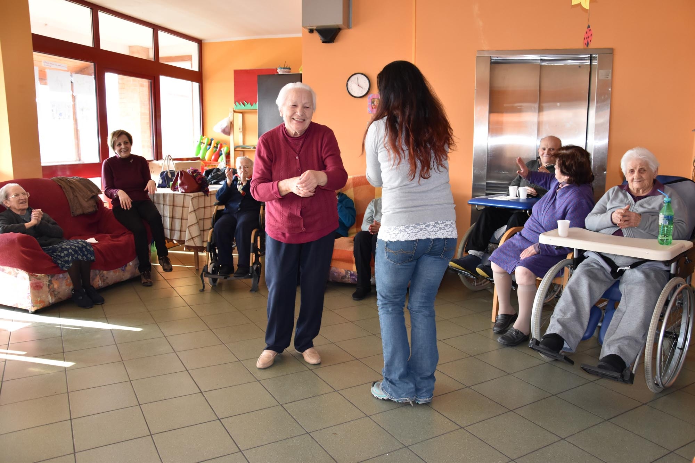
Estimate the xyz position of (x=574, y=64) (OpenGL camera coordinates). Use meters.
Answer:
(2.00, 1.47, -4.63)

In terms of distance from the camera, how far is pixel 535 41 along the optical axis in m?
4.56

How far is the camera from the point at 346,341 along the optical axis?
3242 mm

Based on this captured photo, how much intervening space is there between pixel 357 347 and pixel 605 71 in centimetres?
322

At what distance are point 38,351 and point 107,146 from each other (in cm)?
458

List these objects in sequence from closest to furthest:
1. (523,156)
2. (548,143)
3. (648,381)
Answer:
(648,381) → (548,143) → (523,156)

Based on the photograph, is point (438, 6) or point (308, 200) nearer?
point (308, 200)

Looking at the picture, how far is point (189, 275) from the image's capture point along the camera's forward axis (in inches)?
194

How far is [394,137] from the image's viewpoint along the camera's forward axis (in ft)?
6.91

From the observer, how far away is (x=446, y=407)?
241cm

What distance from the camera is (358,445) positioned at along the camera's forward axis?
2.11 m

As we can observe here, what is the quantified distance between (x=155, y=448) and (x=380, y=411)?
0.96 m

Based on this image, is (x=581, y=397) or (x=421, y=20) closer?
(x=581, y=397)

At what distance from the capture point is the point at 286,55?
27.6ft

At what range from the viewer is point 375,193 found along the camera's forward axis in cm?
485

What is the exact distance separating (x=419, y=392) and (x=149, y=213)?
3332 millimetres

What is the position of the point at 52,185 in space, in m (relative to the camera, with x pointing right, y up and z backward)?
(-2.50, 0.39, -4.47)

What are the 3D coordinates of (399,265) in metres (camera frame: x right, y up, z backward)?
(0.22, -0.14, -2.21)

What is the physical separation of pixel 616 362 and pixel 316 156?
5.72 feet

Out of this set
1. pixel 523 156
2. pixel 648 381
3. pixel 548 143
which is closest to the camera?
pixel 648 381

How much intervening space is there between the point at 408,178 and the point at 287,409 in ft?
3.85

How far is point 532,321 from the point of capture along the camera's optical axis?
2.71m
